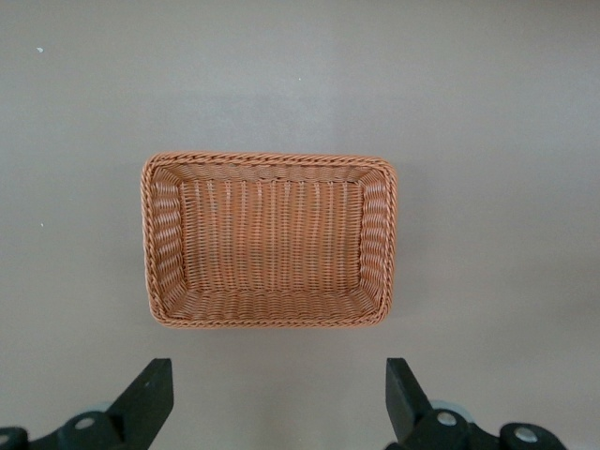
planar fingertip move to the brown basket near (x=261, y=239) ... left by 2 in, then up by 0 in
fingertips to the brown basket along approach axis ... 15 in
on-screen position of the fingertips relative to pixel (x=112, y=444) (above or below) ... above
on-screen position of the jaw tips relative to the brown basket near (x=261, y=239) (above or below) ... below
